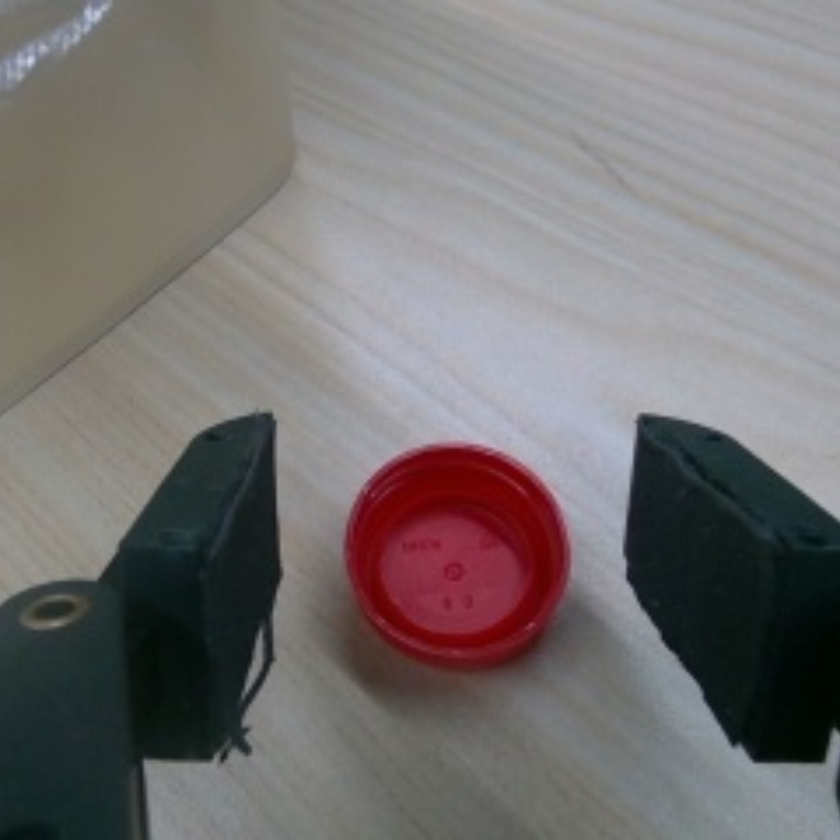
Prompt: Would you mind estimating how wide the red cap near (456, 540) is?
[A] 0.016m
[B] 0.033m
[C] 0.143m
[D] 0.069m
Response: B

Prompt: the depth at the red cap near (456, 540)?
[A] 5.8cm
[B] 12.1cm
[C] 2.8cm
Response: B

